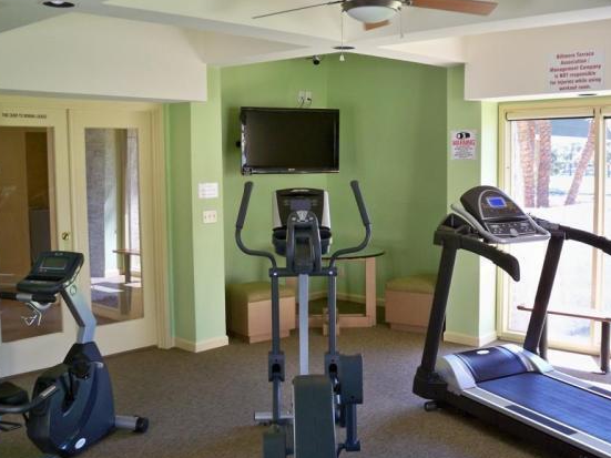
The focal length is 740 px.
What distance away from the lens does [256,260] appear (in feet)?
25.0

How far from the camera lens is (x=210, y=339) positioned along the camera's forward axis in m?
6.54

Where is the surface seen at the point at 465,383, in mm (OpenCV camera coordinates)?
(1035, 999, 4801)

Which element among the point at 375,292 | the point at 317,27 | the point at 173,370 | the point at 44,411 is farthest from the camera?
the point at 375,292

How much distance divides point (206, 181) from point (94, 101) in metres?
1.11

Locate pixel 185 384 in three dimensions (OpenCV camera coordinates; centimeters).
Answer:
(-90, 117, 561)

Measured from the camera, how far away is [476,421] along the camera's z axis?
4.76m

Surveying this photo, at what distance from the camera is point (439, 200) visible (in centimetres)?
738

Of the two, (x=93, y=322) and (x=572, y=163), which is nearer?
(x=93, y=322)

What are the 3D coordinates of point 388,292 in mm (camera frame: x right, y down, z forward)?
(793, 603, 7081)

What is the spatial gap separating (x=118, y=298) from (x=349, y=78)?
11.1ft

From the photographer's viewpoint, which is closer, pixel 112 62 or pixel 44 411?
pixel 44 411

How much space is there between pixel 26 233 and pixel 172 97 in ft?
5.15

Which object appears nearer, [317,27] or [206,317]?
[317,27]

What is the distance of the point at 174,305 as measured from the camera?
662cm

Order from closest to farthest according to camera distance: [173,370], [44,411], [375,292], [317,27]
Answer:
[44,411]
[317,27]
[173,370]
[375,292]

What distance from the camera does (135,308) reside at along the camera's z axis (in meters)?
6.54

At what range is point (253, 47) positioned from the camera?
5.78 metres

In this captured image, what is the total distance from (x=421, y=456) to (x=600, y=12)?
2.69 m

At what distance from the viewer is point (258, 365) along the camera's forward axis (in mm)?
6027

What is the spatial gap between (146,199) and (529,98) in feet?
11.0

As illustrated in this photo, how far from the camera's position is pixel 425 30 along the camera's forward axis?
15.5ft

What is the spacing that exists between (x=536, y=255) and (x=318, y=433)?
4.08m
